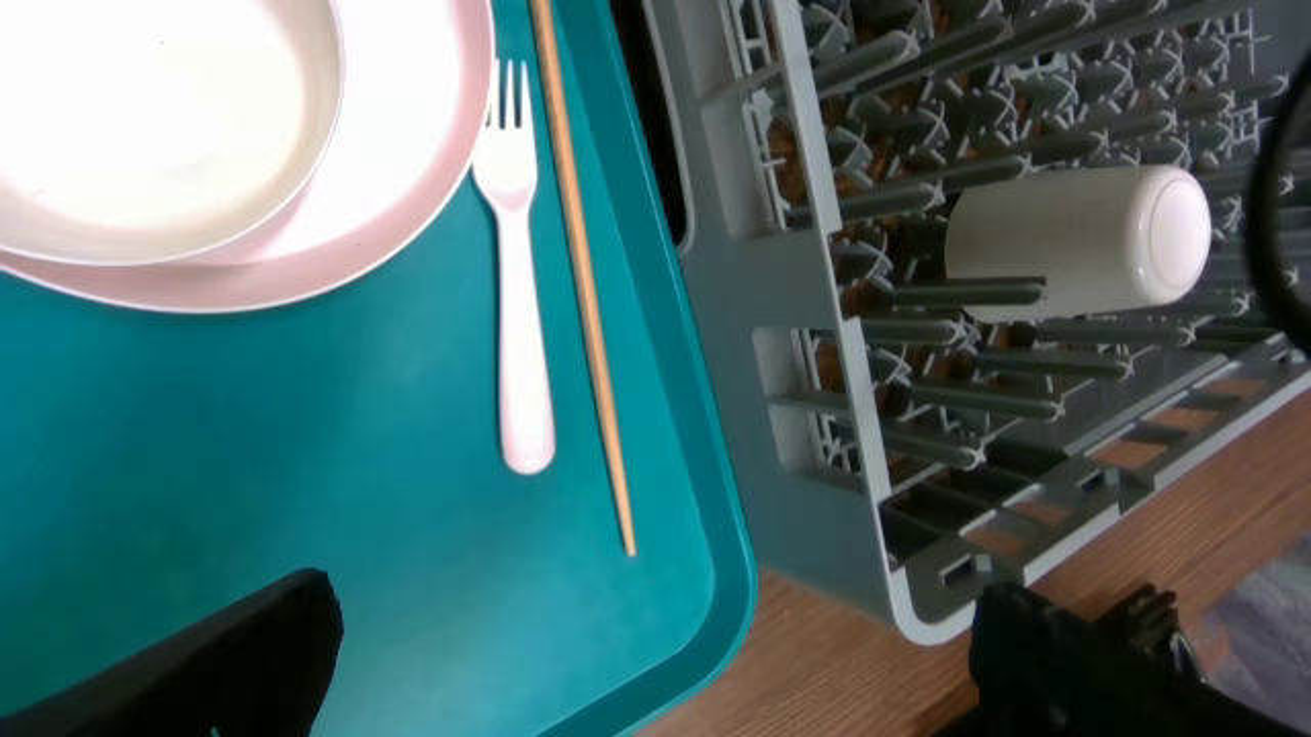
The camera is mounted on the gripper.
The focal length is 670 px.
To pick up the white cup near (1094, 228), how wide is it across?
0.063 m.

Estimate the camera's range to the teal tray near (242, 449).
0.232 m.

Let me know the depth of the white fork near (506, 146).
0.257 m.

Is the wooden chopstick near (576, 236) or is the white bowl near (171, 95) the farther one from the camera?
The wooden chopstick.

